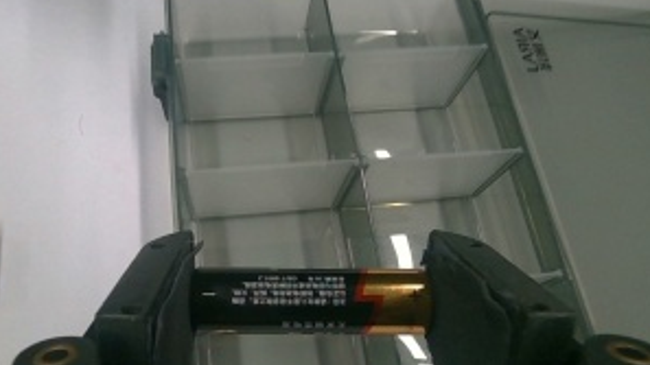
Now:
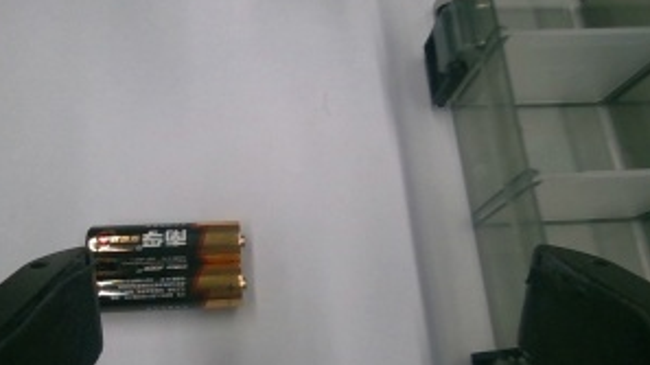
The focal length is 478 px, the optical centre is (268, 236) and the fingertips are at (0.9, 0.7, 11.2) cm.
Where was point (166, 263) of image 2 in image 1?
out of view
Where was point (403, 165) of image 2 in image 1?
[139, 172]
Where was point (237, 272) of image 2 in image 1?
out of view
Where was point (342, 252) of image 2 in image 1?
[79, 246]
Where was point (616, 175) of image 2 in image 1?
[249, 169]
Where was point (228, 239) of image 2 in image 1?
out of view
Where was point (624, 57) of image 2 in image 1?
[301, 76]
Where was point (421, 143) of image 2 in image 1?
[157, 153]
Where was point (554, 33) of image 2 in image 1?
[225, 59]
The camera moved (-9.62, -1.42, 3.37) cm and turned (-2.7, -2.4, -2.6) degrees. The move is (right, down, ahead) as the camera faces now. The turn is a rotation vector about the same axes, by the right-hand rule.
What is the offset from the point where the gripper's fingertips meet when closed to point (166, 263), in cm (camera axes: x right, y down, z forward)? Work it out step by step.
Match in image 1: out of view, so can't triangulate
Depth by eye ≈ 15.0 cm
Right of the camera = (x − centre x) × depth ÷ focal length = (166 − 268) × 15.0 ÷ 478 = -3.2 cm
Down from the camera = (y − centre y) × depth ÷ focal length = (263 − 236) × 15.0 ÷ 478 = 0.8 cm
Offset = (right, down, depth) − fingertips = (-3.2, 0.8, 15.0) − (0.9, 0.7, 11.2) = (-4.1, 0.1, 3.8) cm
Between the fingers? no
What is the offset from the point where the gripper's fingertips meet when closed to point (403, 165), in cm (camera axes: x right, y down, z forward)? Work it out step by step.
Match in image 1: (139, 172)
Lens distortion: small
Corrected for the turn = (139, 172) rotated by (2.7, 2.4, 2.6) degrees = (163, 144)
Parallax in x = 163 − 403 = -240 px
Pixels from centre = 163 − 268 = -105 px
Depth = (focal length × move right − pixels from centre × move ahead) ÷ parallax = (478 × (-9.62) − (-105) × 3.37) ÷ (-240) = (-4598.36 − (-353.85)) ÷ (-240) = -4244.51 ÷ (-240) = 17.7 cm
Right of the camera = (x − centre x) × depth ÷ focal length = (403 − 268) × 17.7 ÷ 478 = 5.0 cm
Down from the camera = (y − centre y) × depth ÷ focal length = (165 − 236) × 17.7 ÷ 478 = -2.6 cm
Offset = (right, down, depth) − fingertips = (5.0, -2.6, 17.7) − (0.9, 0.7, 11.2) = (4.1, -3.3, 6.5) cm
Between the fingers? no
